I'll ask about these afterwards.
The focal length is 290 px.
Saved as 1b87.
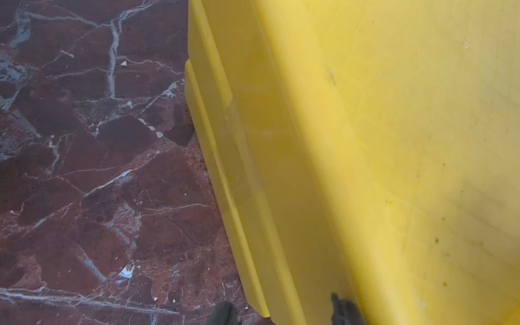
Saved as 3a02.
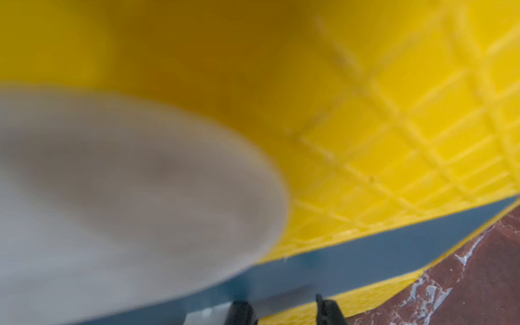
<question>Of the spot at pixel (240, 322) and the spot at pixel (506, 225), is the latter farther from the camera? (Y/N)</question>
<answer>Y</answer>
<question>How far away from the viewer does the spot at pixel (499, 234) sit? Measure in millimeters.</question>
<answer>223</answer>
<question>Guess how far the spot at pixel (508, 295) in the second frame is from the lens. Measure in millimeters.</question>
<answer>198</answer>
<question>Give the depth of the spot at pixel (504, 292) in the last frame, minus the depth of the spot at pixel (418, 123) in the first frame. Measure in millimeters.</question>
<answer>94</answer>
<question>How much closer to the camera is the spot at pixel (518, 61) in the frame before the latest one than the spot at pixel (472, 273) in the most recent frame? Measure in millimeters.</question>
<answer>75</answer>
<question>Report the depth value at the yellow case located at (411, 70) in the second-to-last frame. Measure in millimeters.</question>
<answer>111</answer>
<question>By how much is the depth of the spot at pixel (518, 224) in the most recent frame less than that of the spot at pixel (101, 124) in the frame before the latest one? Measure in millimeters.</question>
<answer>64</answer>
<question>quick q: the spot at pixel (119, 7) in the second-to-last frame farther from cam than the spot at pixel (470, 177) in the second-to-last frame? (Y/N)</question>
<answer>Y</answer>
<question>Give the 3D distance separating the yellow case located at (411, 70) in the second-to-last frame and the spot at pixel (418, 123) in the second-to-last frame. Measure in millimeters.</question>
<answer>21</answer>
